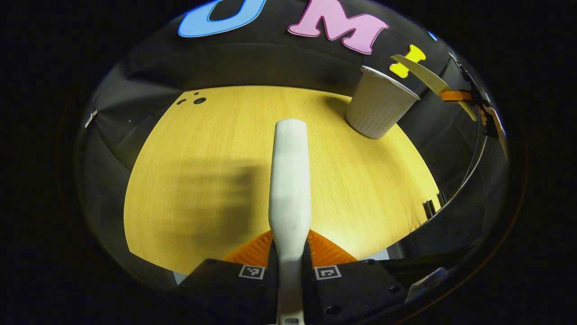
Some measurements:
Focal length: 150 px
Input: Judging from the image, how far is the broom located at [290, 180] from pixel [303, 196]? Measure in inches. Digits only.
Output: 0.7
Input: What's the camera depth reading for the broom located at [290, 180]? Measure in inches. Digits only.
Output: 4.7
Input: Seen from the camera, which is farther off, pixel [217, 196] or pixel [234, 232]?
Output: pixel [217, 196]
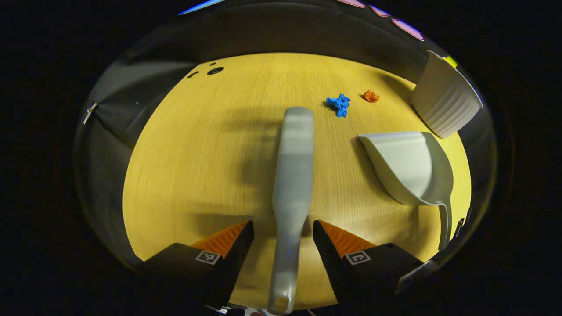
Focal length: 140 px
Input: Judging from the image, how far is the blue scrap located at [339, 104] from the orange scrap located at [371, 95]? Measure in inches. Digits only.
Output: 4.4
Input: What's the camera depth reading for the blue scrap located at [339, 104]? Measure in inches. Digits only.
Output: 8.1
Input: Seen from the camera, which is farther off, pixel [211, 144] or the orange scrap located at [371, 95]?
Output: orange scrap located at [371, 95]
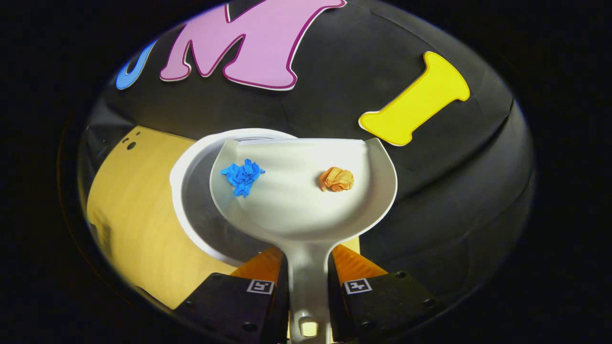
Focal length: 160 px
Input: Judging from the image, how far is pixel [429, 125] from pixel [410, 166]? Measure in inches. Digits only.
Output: 6.6
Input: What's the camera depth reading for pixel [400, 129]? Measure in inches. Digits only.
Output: 11.2
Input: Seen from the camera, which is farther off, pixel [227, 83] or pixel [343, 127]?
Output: pixel [343, 127]
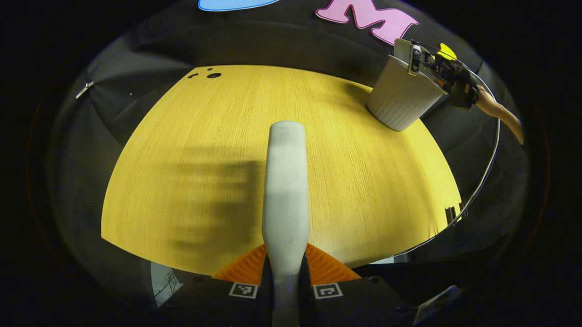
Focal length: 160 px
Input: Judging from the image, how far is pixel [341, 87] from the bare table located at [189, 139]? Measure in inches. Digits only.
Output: 21.8
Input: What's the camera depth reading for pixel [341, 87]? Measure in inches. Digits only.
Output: 21.1
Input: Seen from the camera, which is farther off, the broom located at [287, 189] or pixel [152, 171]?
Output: pixel [152, 171]
